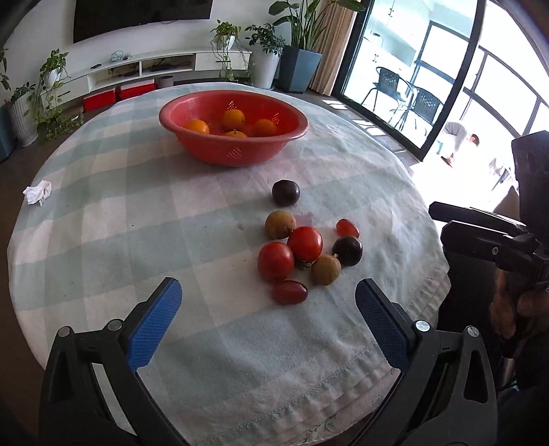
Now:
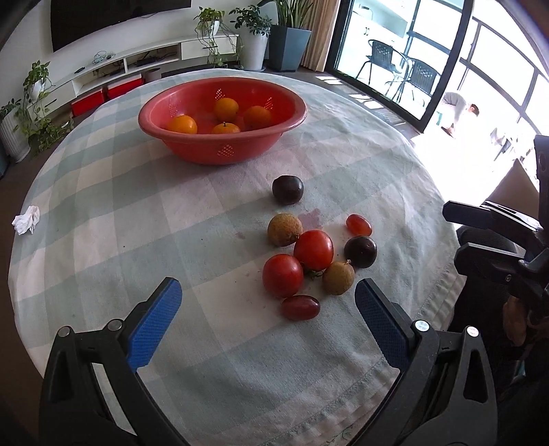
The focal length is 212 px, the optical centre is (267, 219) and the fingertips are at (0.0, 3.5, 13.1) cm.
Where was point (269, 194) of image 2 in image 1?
[269, 195]
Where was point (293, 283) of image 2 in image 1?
[284, 268]
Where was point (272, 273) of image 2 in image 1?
[267, 257]
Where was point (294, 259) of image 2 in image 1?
[287, 247]
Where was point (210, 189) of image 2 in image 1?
[216, 186]
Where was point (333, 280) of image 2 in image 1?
[321, 272]
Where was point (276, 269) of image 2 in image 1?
[270, 254]
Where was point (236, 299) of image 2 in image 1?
[232, 280]
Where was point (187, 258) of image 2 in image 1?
[190, 241]
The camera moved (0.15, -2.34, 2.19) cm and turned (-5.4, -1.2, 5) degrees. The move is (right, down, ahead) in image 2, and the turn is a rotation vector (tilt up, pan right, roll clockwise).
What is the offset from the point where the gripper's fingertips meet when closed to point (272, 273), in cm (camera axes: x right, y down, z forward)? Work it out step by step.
Same point in image 1: (267, 257)
Lens distortion: small
Corrected for the turn = (267, 257) rotated by (5.4, 1.2, -5) degrees = (274, 236)
Parallax in y = 236 - 273 = -37 px
Pixels from centre = 236 - 219 = 17 px
Depth = (focal length · move down - pixels from centre · move ahead) / parallax = (212 · (-2.34) - 17 · 2.19) / (-37) = (-496.08 - 37.23) / (-37) = -533.31 / (-37) = 14.4 cm
Right of the camera = (x - centre x) · depth / focal length = (272 - 267) · 14.4 / 212 = 0.3 cm
Down from the camera = (y - centre y) · depth / focal length = (273 - 219) · 14.4 / 212 = 3.7 cm
Offset = (right, down, depth) - fingertips = (0.3, 3.7, 14.4) - (0.0, 3.5, 13.1) = (0.3, 0.2, 1.3) cm
Between the fingers? maybe
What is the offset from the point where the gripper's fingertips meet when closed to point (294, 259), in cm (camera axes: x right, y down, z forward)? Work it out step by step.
Same point in image 1: (287, 247)
Lens distortion: small
Corrected for the turn = (287, 247) rotated by (5.4, 1.2, -5) degrees = (293, 225)
Parallax in y = 225 - 259 = -34 px
Pixels from centre = 225 - 219 = 6 px
Depth = (focal length · move down - pixels from centre · move ahead) / parallax = (212 · (-2.34) - 6 · 2.19) / (-34) = (-496.08 - 13.14) / (-34) = -509.22 / (-34) = 15.0 cm
Right of the camera = (x - centre x) · depth / focal length = (294 - 267) · 15.0 / 212 = 1.9 cm
Down from the camera = (y - centre y) · depth / focal length = (259 - 219) · 15.0 / 212 = 2.8 cm
Offset = (right, down, depth) - fingertips = (1.9, 2.8, 15.0) - (0.0, 3.5, 13.1) = (1.9, -0.7, 1.9) cm
Between the fingers? no
